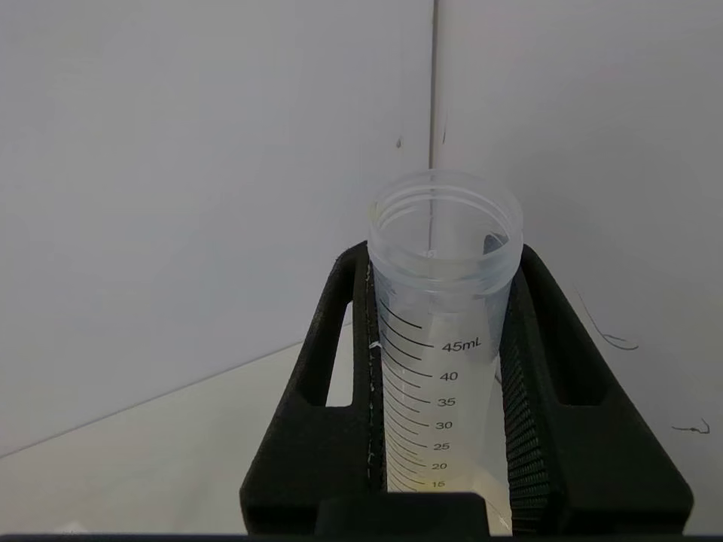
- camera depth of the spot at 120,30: 0.18 metres
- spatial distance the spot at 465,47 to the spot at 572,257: 0.10 metres
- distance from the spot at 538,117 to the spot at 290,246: 0.14 metres
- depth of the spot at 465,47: 0.20 metres
